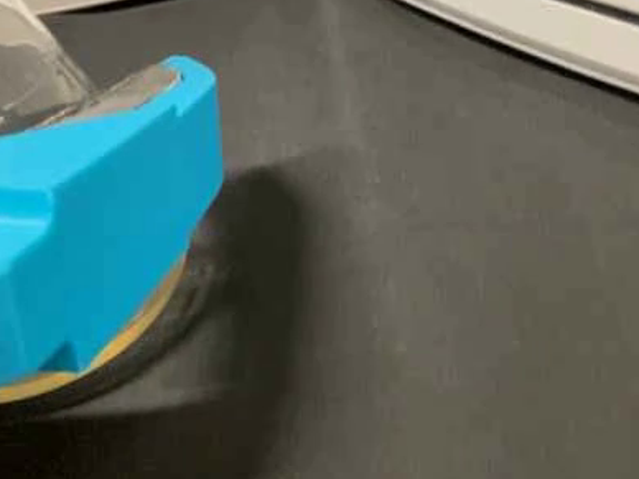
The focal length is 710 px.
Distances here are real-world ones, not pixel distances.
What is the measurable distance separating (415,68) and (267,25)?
0.226 feet

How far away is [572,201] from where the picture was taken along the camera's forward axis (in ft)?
0.67

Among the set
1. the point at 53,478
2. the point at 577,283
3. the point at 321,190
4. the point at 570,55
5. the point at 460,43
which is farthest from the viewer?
the point at 460,43

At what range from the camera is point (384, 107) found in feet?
0.79

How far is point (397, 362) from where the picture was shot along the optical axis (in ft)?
0.56

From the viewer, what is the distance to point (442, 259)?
0.634 feet

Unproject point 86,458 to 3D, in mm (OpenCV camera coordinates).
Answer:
(-50, 47, 164)

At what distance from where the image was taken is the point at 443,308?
0.18 meters

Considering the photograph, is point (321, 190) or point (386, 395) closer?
point (386, 395)

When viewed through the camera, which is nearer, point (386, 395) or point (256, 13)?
point (386, 395)

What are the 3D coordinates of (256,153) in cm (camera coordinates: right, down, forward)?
(-2.1, -2.8, 23.1)

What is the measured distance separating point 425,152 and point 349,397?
0.294 feet

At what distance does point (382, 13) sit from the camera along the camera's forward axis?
0.938ft

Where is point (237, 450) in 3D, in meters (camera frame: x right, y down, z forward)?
(-0.018, 0.046, 0.161)

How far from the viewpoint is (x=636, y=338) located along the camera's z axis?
170mm

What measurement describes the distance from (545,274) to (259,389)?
0.258 ft

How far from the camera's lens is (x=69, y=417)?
0.563ft

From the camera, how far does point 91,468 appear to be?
0.16 metres

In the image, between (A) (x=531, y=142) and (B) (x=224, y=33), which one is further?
(B) (x=224, y=33)

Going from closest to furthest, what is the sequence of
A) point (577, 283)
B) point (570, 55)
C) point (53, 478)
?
point (53, 478)
point (577, 283)
point (570, 55)

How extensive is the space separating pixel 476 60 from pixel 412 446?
0.15 m

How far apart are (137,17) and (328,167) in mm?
133

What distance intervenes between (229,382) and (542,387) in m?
0.07
